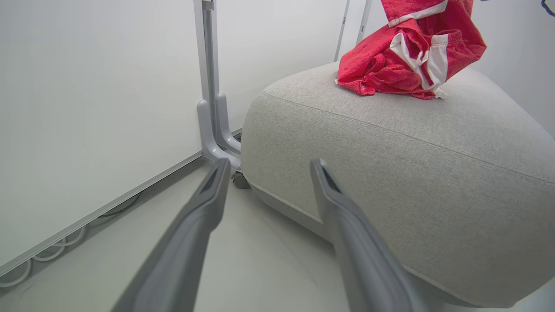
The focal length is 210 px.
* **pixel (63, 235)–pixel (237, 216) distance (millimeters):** 372
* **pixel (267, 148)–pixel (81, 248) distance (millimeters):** 489
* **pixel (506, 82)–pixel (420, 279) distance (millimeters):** 1176
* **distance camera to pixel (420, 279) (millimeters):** 342
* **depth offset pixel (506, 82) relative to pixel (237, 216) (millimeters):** 369
